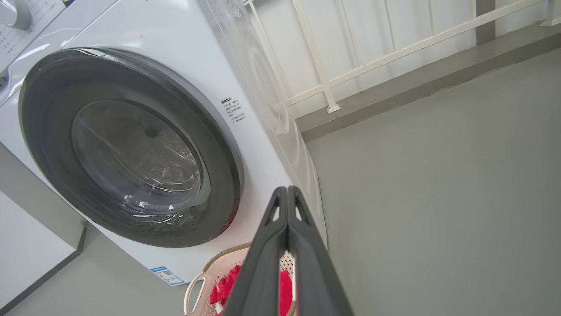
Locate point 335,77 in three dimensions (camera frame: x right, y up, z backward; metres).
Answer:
(0.347, 0.589, -1.284)

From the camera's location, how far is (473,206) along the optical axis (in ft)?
1.797

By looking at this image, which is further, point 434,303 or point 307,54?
point 307,54

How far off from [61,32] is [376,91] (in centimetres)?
139.0

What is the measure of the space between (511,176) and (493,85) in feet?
2.123

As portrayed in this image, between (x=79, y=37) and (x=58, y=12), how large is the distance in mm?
46

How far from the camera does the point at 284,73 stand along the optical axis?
1338mm

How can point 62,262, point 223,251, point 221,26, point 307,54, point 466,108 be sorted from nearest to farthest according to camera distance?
point 221,26 < point 223,251 < point 466,108 < point 307,54 < point 62,262

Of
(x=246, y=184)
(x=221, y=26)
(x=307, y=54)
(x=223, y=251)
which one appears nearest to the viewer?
(x=221, y=26)

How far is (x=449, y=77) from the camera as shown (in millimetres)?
1063

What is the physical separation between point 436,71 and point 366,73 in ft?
1.242

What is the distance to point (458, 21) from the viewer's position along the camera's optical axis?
106.0 cm

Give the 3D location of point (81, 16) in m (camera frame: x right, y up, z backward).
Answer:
(-0.328, 0.267, -0.340)

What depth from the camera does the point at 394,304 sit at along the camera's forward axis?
45.9 cm

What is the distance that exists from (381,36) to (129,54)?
128.8 cm

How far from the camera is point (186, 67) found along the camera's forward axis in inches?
14.78

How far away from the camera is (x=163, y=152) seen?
0.523 metres

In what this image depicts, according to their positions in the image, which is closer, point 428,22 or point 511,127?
point 511,127

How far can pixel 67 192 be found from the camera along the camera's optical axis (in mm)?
528

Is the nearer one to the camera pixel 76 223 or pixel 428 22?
pixel 428 22

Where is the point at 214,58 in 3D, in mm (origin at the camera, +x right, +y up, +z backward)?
(-109, 200, -365)

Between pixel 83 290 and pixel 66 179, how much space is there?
1.067 metres

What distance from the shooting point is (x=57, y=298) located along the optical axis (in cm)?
123.6
